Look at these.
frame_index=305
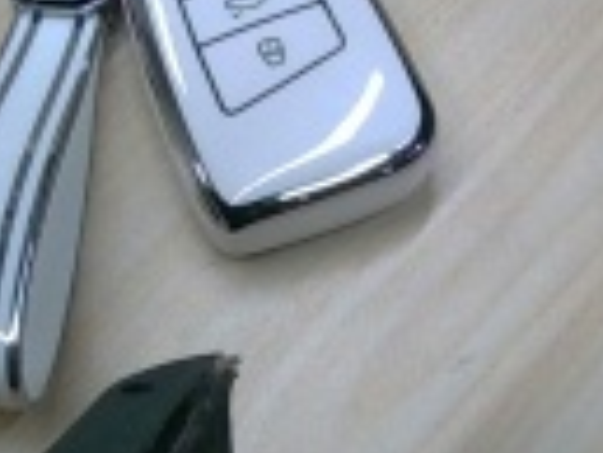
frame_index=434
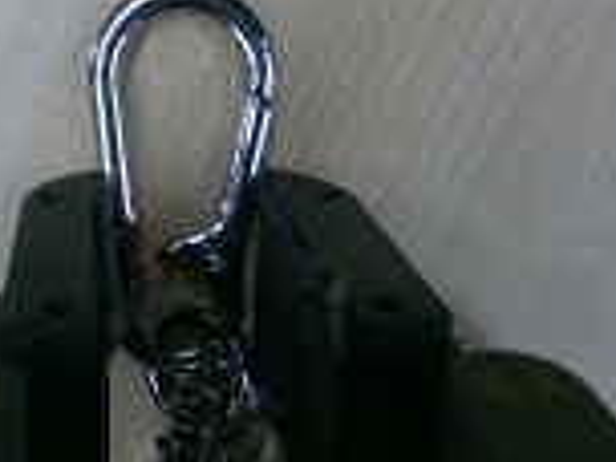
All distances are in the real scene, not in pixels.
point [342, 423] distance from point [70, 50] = 2 inches
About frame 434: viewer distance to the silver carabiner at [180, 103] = 4 inches
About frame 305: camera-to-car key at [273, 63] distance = 7 inches
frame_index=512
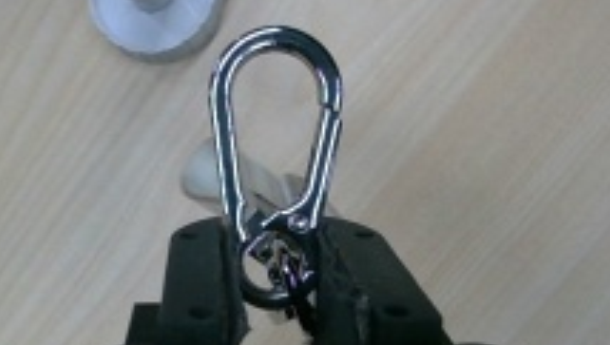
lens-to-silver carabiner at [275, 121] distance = 11 inches
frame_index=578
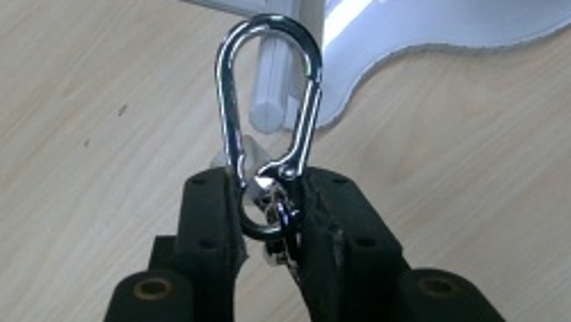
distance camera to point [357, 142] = 12 inches
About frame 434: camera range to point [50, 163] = 4 inches
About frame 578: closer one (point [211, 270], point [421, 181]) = Point [211, 270]
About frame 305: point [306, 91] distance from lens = 6 inches
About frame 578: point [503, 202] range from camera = 12 inches
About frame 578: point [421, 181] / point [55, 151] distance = 9 inches
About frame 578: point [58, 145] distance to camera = 13 inches
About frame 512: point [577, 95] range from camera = 11 inches
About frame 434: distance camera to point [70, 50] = 4 inches
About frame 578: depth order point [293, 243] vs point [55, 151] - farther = Point [55, 151]
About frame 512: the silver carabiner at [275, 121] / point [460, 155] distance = 3 inches
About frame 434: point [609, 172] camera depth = 5 inches
